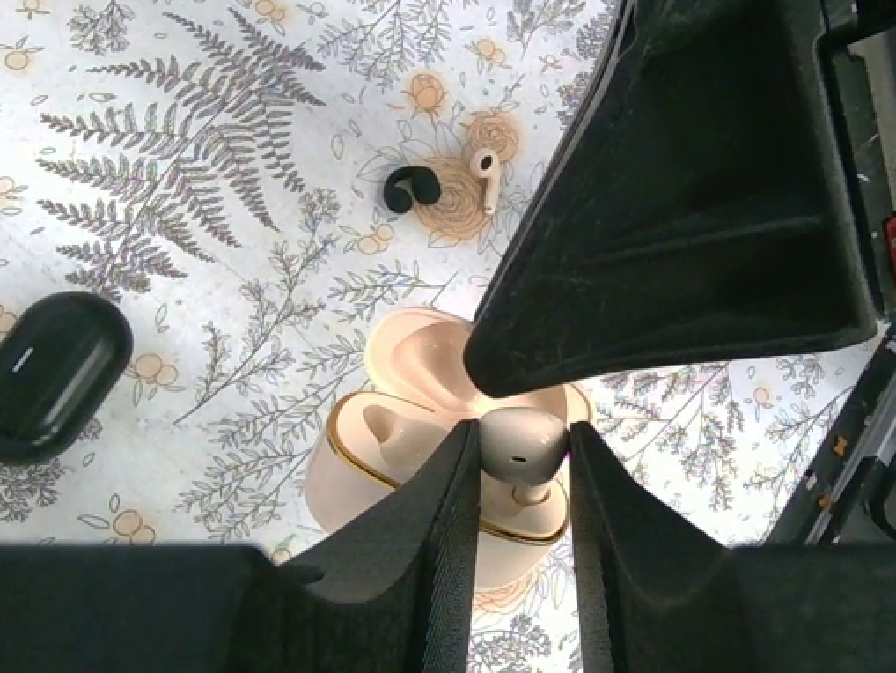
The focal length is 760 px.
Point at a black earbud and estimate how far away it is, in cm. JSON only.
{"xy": [423, 191], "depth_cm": 35.3}
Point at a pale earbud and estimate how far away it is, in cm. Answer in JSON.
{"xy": [521, 434], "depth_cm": 14.2}
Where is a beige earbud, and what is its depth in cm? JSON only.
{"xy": [486, 164], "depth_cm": 36.7}
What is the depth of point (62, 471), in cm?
28.2
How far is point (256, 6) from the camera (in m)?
0.354
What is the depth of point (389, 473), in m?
0.150
